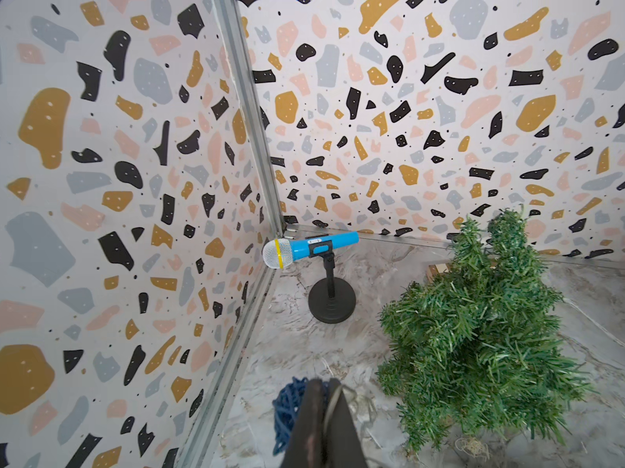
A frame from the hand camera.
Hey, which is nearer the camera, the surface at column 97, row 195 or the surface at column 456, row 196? The surface at column 97, row 195, I think.
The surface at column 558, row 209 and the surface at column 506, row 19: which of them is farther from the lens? The surface at column 558, row 209 is the more distant one.
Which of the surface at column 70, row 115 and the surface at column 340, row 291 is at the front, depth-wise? The surface at column 70, row 115.
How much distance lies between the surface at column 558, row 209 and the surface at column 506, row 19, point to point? I get 42.6 cm.
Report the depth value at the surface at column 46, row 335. I'd say 30.6 cm.
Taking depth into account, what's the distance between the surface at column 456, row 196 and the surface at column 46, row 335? Looks like 76.7 cm.
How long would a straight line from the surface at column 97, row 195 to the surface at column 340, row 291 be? About 47.4 cm, straight-line.
